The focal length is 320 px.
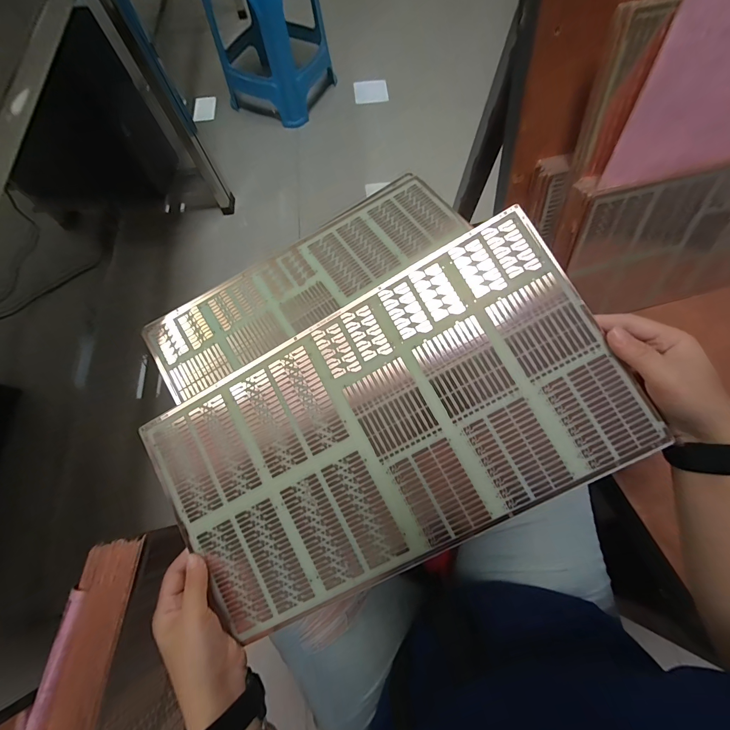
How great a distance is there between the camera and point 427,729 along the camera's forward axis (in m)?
0.317

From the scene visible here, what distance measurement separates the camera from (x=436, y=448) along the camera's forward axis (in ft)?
0.980

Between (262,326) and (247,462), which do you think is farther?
(262,326)

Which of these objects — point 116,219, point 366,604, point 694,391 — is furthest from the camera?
point 116,219

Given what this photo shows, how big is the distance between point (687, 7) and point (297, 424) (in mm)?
631

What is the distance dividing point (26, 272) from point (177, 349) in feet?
3.702

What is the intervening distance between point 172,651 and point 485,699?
1.036 feet

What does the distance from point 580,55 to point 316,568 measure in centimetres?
71.0

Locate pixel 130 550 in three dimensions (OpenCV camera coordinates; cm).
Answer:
(-31.6, 25.0, 42.7)

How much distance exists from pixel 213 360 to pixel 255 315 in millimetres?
79

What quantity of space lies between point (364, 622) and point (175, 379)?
0.367 m

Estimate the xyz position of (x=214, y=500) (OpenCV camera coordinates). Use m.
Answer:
(-0.156, 0.141, 0.331)

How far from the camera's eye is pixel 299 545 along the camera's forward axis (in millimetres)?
313

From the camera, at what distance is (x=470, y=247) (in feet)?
1.000

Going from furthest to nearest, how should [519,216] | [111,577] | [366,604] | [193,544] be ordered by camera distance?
[111,577], [366,604], [193,544], [519,216]

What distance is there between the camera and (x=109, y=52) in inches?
31.14

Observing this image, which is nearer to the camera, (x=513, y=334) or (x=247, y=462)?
(x=513, y=334)

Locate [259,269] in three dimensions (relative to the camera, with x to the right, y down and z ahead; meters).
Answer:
(-0.148, -0.135, 0.447)

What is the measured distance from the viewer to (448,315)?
30.4cm

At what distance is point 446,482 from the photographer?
29.5 centimetres

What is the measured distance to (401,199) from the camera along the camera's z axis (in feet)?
1.564

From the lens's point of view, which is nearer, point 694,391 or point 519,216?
point 694,391

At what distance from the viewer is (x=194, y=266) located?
3.931ft
